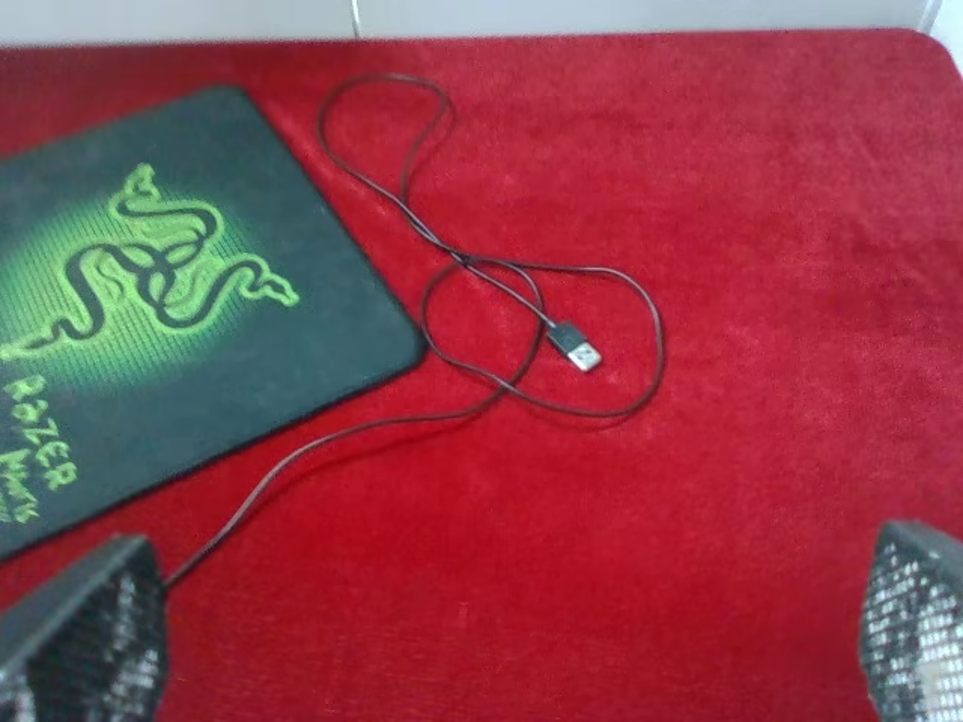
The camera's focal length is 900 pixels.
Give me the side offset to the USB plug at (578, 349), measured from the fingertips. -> From here, 4.9 centimeters right.
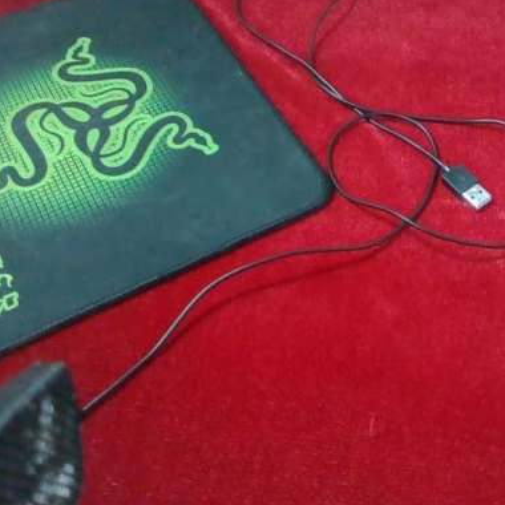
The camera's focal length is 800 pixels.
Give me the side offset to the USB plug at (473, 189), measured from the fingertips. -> From here, 6.4 centimeters right.
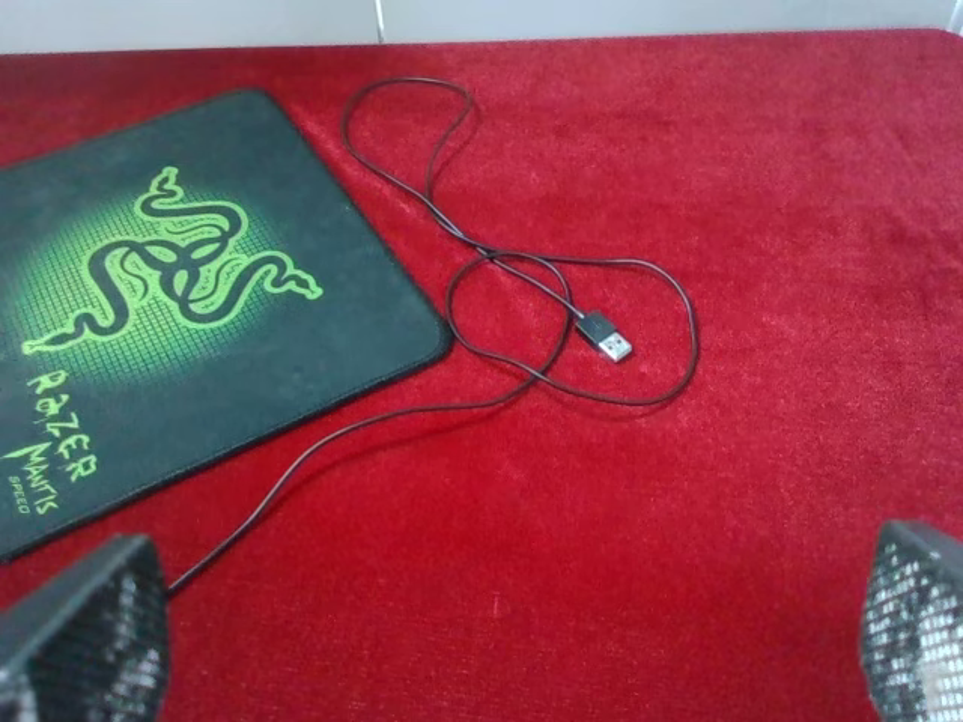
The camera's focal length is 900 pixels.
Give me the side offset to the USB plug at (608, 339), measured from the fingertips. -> From here, 6.3 centimeters right.
